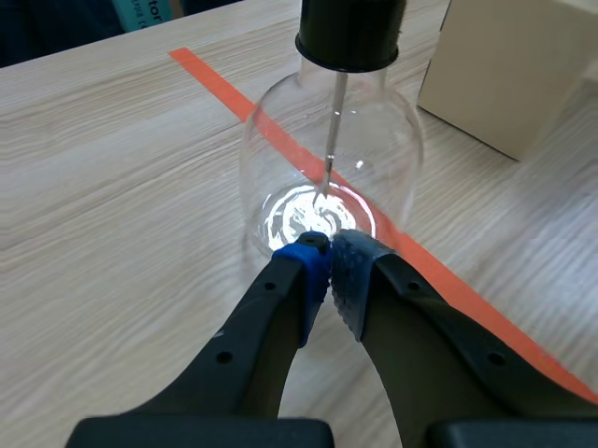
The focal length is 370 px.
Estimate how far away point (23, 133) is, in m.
0.27
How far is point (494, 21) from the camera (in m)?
0.23
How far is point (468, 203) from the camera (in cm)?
24.5
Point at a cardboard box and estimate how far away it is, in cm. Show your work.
Pixel: (511, 60)
Edges: (445, 20), (576, 91)
Apparent size = √((576 − 445)² + (91 − 20)²) = 149 px
Real size ≈ 9.6 cm
Depth = focal length × real size / apparent size = 370 × 9.6 / 149 = 23.8 cm
